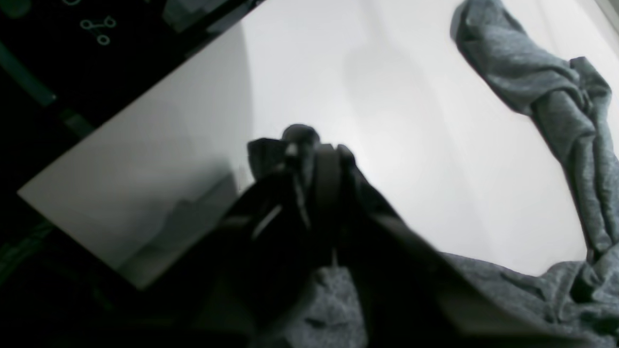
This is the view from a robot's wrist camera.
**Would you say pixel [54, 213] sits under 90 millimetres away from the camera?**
nope

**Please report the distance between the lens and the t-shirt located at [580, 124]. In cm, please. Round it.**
34 centimetres

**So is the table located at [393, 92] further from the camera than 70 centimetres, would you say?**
nope

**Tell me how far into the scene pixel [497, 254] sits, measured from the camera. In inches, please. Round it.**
11 inches

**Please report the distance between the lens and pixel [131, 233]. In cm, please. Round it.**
20 centimetres

